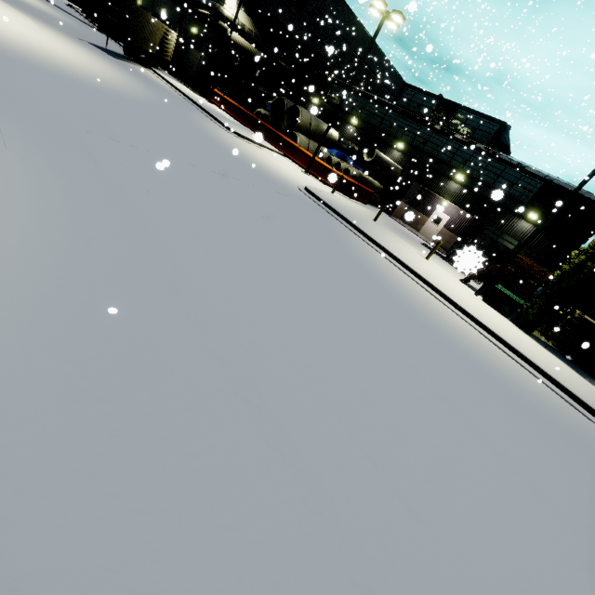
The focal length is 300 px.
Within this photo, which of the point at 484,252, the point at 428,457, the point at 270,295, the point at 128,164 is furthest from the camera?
the point at 484,252

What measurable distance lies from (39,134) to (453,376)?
1023cm

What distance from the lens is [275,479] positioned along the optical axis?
2822mm

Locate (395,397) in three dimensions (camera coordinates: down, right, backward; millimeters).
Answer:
(1644, 1614, -4895)

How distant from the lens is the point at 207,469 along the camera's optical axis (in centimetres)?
260

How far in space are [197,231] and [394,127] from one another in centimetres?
2728

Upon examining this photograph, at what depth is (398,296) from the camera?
372 inches

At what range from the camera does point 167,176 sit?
25.8 ft

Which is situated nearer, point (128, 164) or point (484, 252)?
point (128, 164)

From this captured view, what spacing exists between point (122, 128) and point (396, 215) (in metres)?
24.0

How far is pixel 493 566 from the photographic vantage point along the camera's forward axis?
3236 millimetres

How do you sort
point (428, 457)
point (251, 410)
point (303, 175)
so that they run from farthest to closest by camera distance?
point (303, 175) > point (428, 457) > point (251, 410)

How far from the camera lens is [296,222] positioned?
10.4m

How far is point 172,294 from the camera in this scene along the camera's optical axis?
13.8 feet

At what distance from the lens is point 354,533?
9.16 ft

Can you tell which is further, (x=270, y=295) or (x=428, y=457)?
(x=270, y=295)

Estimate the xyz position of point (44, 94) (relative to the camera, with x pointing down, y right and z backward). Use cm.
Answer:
(-561, -700, -822)

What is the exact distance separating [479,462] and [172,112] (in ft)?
62.1

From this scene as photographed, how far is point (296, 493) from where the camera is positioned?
2.81m

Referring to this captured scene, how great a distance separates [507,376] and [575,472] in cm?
291

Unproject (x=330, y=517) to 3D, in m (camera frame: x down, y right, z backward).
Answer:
(2.07, 0.31, -2.79)

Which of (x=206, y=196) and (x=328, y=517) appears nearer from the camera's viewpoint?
(x=328, y=517)

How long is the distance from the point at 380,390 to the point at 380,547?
2256 mm
